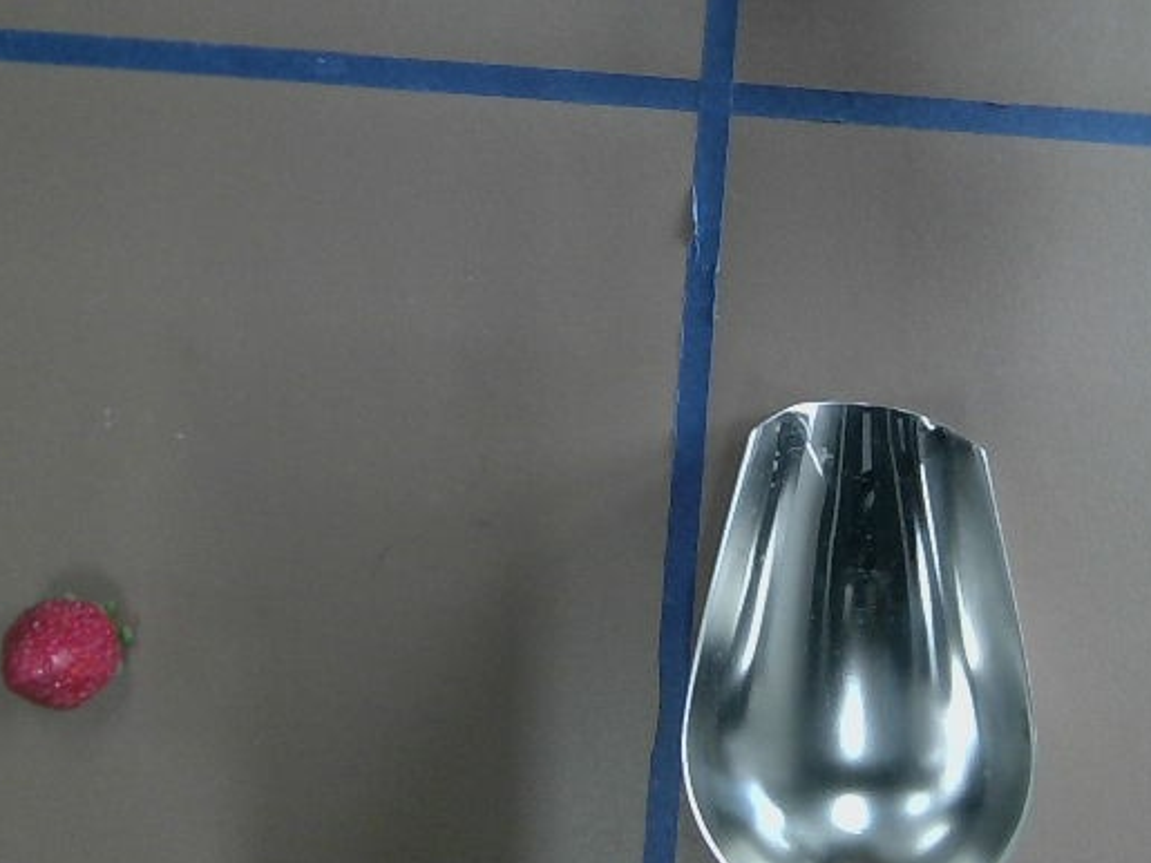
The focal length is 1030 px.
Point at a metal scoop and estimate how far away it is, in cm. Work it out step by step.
Position in the image: (861, 680)
Edge pixels: (689, 682), (1031, 720)
Apparent size = sqrt((1031 - 689)^2 + (720 - 682)^2) = 344 px
Actual size: about 10.2 cm
Distance from the camera = focal length * actual size / apparent size = 1030 * 10.2 / 344 = 30.5 cm
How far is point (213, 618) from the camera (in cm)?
32.1
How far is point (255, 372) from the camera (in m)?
0.32
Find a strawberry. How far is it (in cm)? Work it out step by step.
Position in the image: (63, 653)
Edge pixels: (23, 613), (102, 692)
Apparent size = sqrt((102 - 23)^2 + (692 - 613)^2) = 112 px
Actual size: about 3.2 cm
Distance from the camera = focal length * actual size / apparent size = 1030 * 3.2 / 112 = 29.4 cm
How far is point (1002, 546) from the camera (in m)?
0.32
